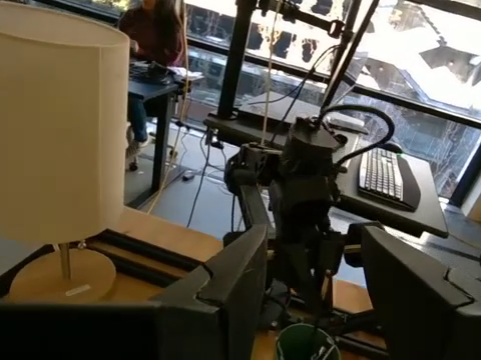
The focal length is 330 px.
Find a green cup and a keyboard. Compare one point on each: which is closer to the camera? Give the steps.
Green cup: at (309, 343), depth ≈ 43.4 cm
Keyboard: at (391, 180), depth ≈ 106.7 cm
Depths: 43.4 < 106.7
Closer to the camera: green cup
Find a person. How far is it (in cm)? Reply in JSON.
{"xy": [155, 36], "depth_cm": 212.6}
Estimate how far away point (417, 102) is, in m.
3.149
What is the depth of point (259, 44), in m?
3.065
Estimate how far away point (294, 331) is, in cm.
43.5
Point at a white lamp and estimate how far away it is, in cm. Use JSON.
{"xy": [46, 126], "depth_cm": 32.4}
